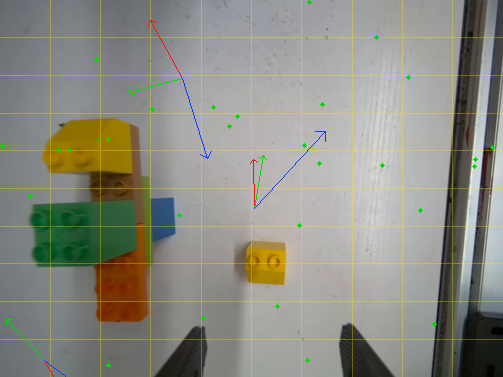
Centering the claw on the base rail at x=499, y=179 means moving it 193 mm to the right and 16 mm up.
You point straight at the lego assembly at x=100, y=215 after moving 94 mm to the left and 24 mm up.
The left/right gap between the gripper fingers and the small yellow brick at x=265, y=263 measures 3 mm to the left.
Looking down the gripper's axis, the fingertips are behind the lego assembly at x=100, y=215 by 50 mm.
